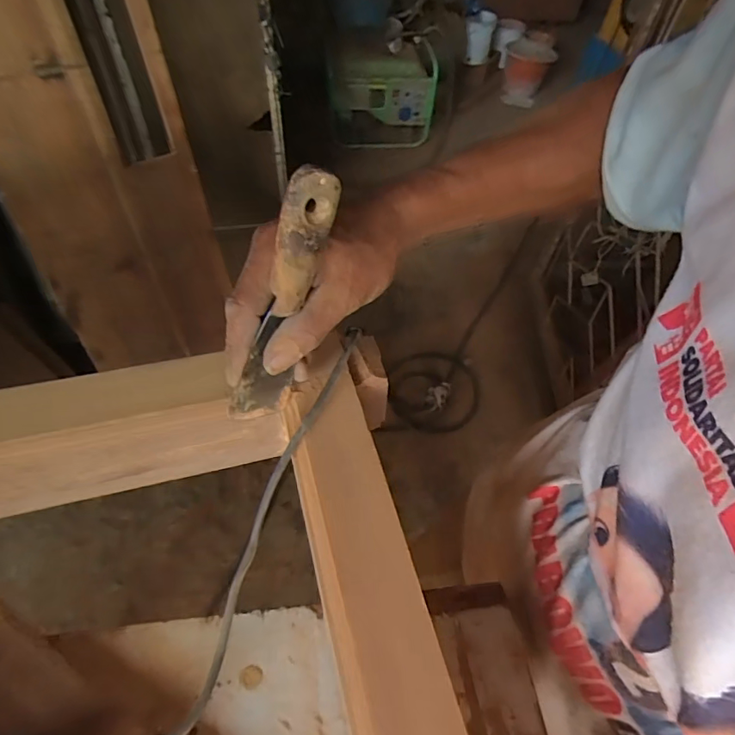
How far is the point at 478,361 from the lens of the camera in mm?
1664

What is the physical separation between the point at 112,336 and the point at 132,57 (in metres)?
0.73

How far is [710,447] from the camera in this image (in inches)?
7.74

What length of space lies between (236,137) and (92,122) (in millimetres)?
493

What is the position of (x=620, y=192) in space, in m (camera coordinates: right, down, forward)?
(0.173, -0.119, 0.331)

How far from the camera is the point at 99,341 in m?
1.24

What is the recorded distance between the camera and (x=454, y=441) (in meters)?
1.47

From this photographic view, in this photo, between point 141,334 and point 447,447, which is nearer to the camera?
point 141,334

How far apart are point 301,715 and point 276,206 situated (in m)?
1.64

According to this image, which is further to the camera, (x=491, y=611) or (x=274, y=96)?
(x=274, y=96)

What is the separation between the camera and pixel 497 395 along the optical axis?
165.6 cm

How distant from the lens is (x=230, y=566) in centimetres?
116.2

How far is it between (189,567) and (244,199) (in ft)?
3.79

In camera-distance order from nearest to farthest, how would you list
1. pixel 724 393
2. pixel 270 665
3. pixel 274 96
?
pixel 724 393 → pixel 270 665 → pixel 274 96

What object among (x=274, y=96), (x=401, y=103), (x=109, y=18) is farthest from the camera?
(x=401, y=103)

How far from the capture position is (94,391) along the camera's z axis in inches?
13.25

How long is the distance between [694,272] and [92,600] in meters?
1.33

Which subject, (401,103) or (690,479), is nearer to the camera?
(690,479)

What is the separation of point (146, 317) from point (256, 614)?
3.649 ft

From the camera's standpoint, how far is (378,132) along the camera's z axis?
215.4 centimetres

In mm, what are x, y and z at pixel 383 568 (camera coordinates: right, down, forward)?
(9, 116, 280)

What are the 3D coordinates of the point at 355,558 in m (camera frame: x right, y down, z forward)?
(-0.007, 0.112, 0.284)

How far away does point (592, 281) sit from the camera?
1.15 m
